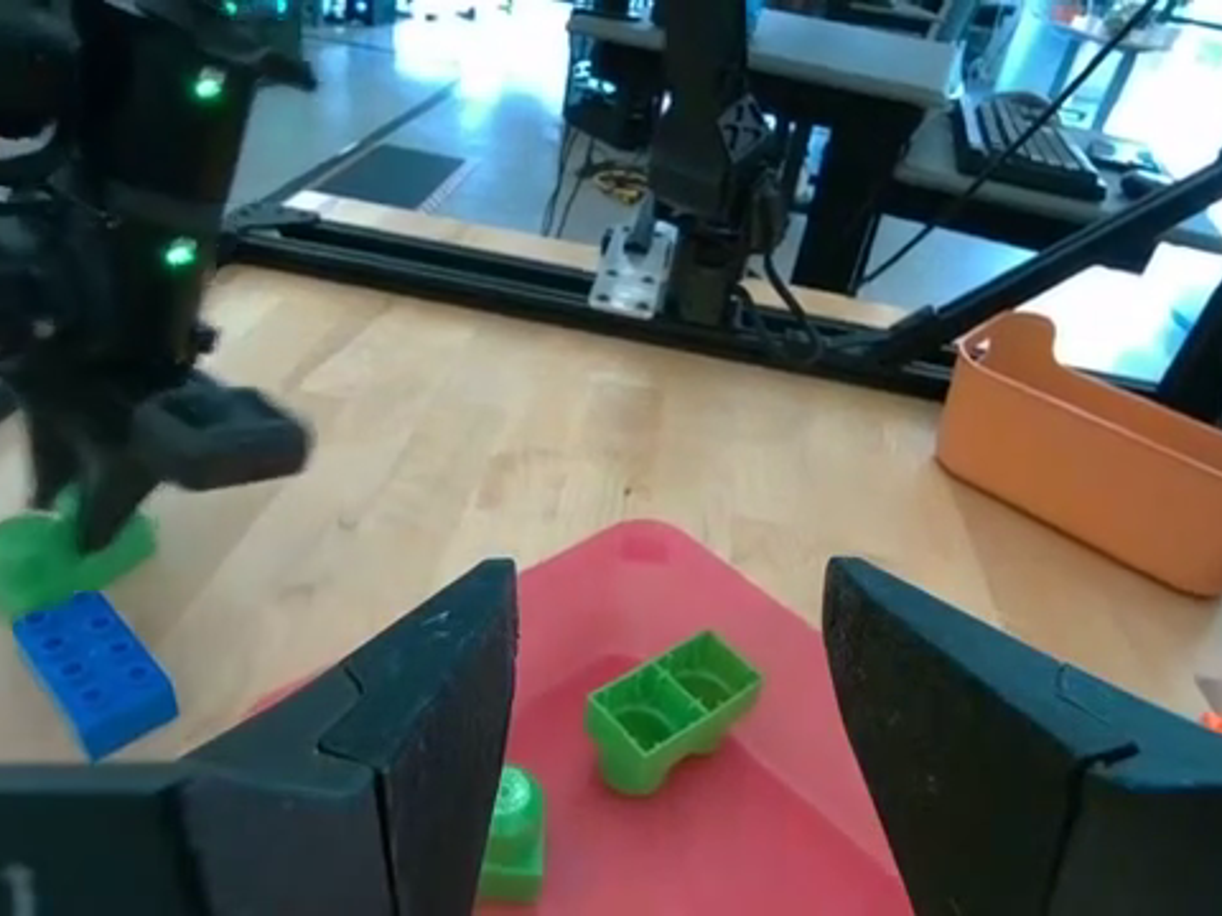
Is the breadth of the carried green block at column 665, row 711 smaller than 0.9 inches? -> no
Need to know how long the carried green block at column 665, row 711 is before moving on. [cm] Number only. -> 6.6
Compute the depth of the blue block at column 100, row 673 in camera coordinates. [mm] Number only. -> 294
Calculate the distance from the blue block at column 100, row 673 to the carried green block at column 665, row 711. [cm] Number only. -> 20.4
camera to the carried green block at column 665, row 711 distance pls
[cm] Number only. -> 30.2
